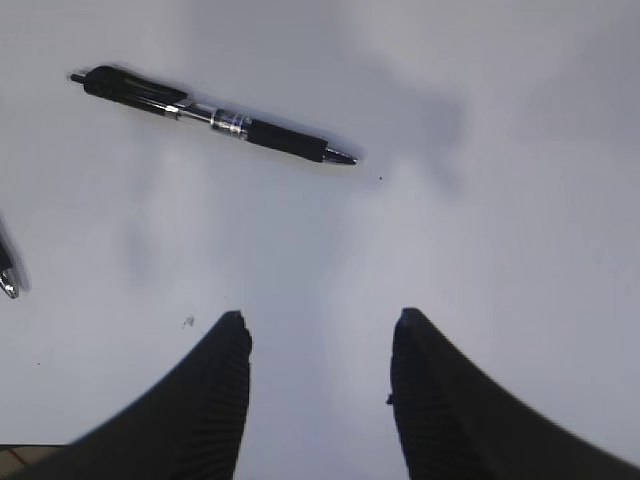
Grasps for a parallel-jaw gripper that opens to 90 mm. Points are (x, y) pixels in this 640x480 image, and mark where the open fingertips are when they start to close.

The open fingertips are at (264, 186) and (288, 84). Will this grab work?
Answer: Yes

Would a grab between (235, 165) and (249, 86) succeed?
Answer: Yes

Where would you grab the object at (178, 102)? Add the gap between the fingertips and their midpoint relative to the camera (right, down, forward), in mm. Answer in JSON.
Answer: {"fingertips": [[212, 157], [233, 83]], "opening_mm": 38, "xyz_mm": [-49, -50, 245]}

